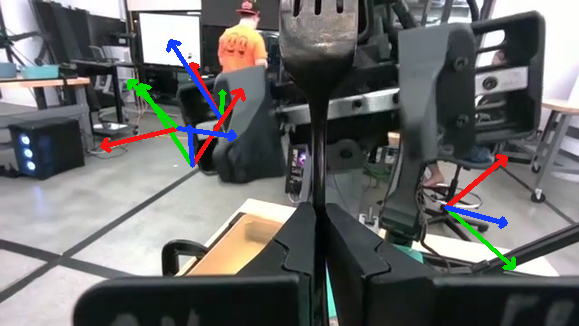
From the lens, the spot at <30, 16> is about 3.22 m away.
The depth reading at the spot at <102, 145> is 3.51 m.
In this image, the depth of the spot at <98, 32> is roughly 3.40 m.
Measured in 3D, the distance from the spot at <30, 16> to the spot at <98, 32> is 0.65 m.
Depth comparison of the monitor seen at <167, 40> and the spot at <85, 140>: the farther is the monitor seen at <167, 40>.
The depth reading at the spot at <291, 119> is 0.16 m.
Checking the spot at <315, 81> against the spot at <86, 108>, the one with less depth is the spot at <315, 81>.
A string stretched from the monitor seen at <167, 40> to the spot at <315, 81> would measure 5.76 m.
